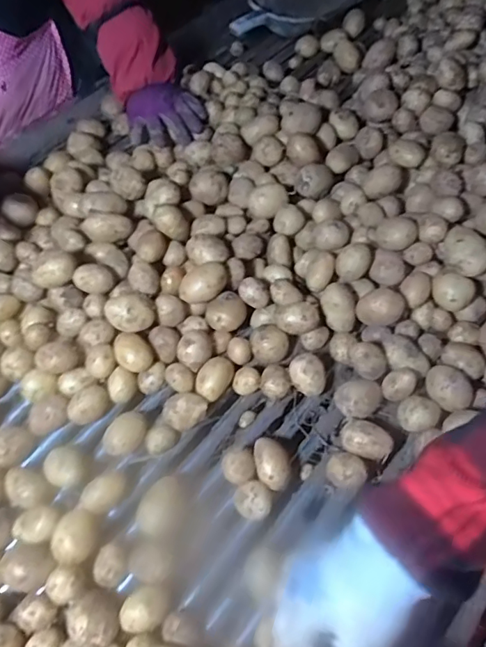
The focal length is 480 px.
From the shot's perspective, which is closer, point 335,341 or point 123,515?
point 123,515

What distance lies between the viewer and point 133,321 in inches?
22.39

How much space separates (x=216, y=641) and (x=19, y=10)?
87.1cm

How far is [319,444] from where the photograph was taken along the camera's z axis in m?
0.552

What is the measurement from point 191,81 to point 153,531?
0.773 metres

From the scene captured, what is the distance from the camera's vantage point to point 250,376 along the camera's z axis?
0.575m

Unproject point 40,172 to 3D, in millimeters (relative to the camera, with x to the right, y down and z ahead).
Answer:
(-324, -243, 769)

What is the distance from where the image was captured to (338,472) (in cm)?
53.4

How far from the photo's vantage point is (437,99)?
723 millimetres

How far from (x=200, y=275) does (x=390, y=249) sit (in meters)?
0.243

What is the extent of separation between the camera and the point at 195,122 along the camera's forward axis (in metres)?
0.775

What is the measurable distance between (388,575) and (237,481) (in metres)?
0.206

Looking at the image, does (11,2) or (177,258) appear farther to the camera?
(11,2)

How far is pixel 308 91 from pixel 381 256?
15.93 inches

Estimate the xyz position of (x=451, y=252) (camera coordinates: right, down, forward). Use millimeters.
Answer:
(258, -88, 594)

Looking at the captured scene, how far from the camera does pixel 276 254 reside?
0.661m

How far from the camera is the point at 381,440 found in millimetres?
540

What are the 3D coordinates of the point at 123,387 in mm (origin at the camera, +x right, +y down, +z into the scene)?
(-145, 77, 583)

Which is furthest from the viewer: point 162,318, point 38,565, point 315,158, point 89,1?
point 89,1

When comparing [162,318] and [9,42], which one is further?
[9,42]

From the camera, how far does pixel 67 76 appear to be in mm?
853

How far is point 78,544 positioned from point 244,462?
185mm

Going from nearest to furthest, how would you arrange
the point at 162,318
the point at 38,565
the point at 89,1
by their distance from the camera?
the point at 38,565 → the point at 162,318 → the point at 89,1
